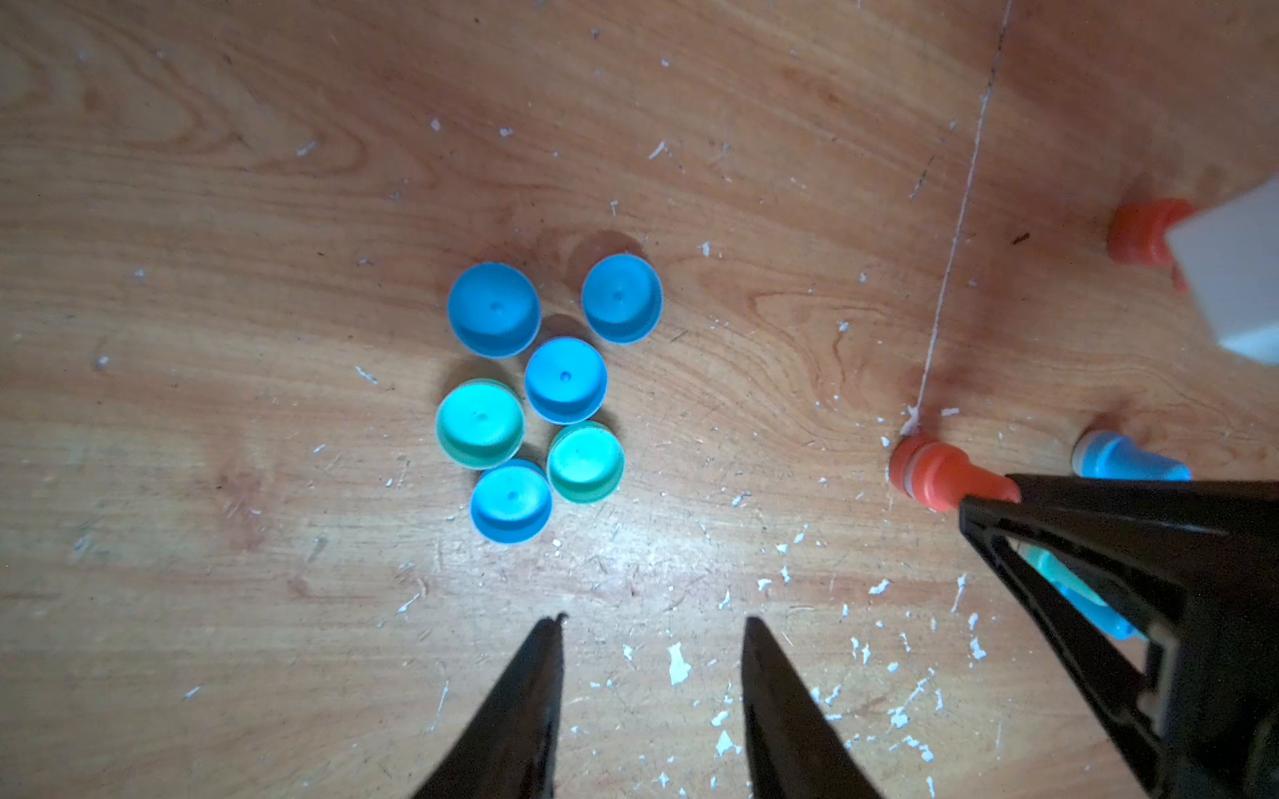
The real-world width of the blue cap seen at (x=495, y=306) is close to 0.027 metres.
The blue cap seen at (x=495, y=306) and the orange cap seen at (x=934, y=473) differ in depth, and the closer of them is the blue cap.
